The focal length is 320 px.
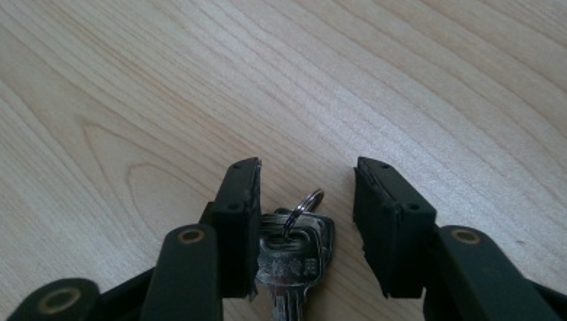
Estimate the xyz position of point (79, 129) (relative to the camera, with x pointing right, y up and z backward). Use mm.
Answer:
(-84, 12, -128)

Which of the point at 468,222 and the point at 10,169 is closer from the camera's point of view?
the point at 468,222

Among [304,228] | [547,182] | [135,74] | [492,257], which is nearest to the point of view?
[492,257]

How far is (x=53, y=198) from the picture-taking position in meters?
0.125

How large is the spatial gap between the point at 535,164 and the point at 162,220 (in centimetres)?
13.5

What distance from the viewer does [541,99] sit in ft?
0.366

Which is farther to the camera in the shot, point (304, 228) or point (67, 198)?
point (67, 198)

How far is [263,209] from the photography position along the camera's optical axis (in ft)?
0.380

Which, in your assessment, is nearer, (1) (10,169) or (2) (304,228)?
(2) (304,228)

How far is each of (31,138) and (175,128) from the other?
0.063m

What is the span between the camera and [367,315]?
0.107 metres

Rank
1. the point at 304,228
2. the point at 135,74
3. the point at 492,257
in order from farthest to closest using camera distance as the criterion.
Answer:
the point at 135,74 > the point at 304,228 > the point at 492,257

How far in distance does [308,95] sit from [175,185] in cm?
6.2

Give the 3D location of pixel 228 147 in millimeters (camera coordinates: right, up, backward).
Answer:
(-21, 5, -121)

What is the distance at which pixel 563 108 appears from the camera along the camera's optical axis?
0.362 feet

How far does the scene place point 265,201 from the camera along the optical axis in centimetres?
11.6

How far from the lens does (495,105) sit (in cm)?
11.3

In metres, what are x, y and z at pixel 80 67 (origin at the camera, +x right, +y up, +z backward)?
(-0.086, 0.039, -0.132)

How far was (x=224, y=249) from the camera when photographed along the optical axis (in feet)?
0.237

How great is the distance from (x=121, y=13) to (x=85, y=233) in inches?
3.62

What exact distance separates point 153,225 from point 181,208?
0.50 inches

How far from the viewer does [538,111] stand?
0.364 ft

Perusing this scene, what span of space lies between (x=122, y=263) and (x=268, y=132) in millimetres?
74
